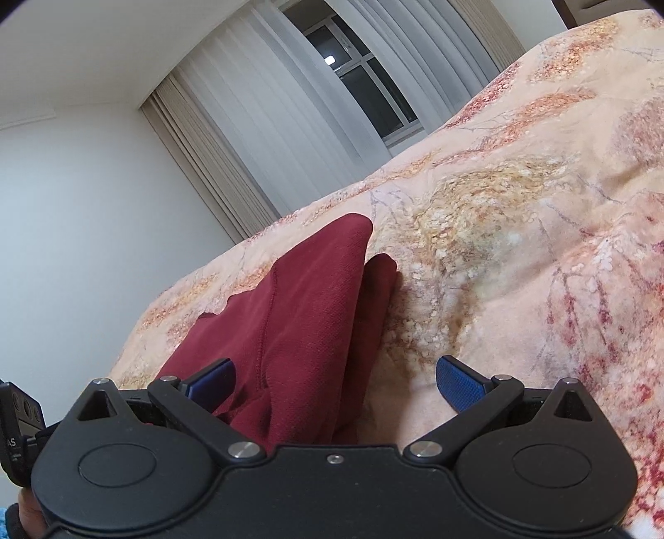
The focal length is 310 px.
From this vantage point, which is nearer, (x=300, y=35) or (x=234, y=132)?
(x=300, y=35)

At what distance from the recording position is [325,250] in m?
0.174

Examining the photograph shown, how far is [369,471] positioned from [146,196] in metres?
2.662

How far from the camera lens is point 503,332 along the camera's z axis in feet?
0.388

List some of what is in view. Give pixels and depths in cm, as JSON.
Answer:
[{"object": "bedspread", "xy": [519, 249], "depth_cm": 15.0}]

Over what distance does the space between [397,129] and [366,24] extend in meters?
1.088

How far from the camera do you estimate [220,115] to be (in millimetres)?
2395

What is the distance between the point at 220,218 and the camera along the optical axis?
2798 millimetres

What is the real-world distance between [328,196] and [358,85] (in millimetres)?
2871

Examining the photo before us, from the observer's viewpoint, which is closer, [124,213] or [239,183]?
[124,213]

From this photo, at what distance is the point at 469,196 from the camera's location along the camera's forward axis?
21.7cm

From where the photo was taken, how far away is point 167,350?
1.593ft

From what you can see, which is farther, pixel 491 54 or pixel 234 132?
pixel 234 132

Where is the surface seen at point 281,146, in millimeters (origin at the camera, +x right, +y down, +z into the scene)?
(-471, -1209, 2492)

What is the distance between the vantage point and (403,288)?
187 mm

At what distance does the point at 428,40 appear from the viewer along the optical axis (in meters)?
1.859

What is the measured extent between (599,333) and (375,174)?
1.894ft

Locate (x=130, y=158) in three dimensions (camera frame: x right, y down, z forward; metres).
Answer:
(-1.738, -1.076, 2.045)
